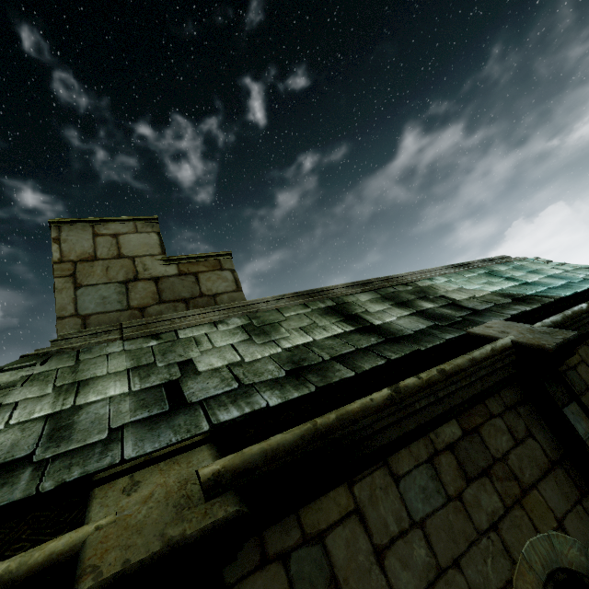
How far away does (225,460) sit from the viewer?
5.43 ft

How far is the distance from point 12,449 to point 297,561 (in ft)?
6.26

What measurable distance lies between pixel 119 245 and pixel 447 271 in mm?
5779

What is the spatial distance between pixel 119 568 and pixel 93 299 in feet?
10.2

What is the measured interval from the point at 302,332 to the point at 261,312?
68cm

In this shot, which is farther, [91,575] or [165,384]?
[165,384]

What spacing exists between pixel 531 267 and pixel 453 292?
3169mm

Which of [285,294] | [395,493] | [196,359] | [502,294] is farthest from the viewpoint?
[502,294]

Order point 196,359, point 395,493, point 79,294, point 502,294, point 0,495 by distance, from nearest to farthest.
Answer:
point 0,495 → point 395,493 → point 196,359 → point 79,294 → point 502,294

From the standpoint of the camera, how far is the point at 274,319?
3.73 metres

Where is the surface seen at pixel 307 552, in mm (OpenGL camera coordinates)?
(79, -1537, -1754)

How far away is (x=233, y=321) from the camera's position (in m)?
3.62

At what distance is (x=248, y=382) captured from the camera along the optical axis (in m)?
2.54

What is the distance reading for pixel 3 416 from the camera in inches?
85.3

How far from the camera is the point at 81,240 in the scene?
3943 millimetres

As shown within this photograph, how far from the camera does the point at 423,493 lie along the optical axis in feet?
7.15

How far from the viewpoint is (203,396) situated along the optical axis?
238cm

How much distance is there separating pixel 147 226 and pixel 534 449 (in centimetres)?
533

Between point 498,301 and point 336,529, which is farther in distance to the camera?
point 498,301

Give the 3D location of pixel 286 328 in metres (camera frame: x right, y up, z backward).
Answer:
(-0.09, -0.41, -3.56)

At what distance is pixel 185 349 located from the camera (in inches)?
121

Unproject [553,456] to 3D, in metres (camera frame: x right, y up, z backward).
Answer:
(2.45, -1.53, -2.79)

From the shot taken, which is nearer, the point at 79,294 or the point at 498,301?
the point at 79,294
